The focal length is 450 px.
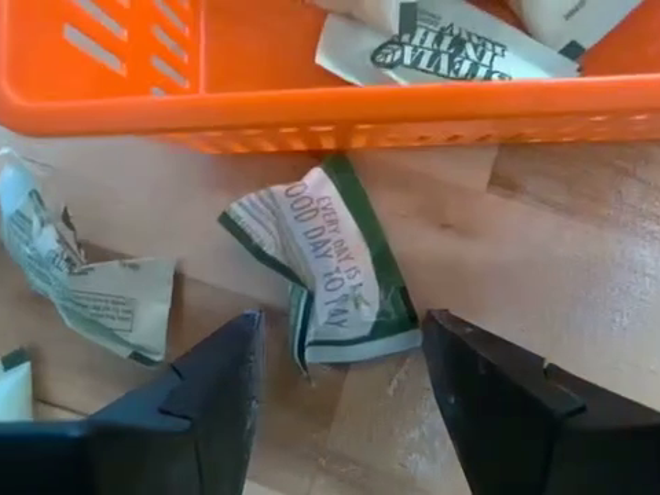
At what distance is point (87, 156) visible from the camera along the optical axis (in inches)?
4.53

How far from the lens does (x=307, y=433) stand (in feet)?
0.361

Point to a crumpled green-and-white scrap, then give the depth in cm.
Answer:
(332, 268), 10.8 cm

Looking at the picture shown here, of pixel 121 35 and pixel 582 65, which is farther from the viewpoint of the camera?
pixel 582 65

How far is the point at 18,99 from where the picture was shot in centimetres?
5.8

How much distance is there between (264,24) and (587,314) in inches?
4.29

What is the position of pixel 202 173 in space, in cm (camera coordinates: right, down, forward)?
(-3.3, -1.9, 11.5)

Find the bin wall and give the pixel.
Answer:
(343, 113)

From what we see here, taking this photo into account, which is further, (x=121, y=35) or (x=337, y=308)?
(x=337, y=308)

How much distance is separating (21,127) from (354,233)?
0.070 metres

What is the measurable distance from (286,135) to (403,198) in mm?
41

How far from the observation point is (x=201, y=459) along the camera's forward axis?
2.40 inches

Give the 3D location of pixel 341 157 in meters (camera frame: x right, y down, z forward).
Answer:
(0.003, -0.022, 0.111)

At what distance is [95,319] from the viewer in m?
0.104

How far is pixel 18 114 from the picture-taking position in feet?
0.190

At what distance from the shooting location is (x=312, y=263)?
107mm

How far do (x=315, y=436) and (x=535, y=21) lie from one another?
11.4 centimetres

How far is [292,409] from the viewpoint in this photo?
11.1 centimetres
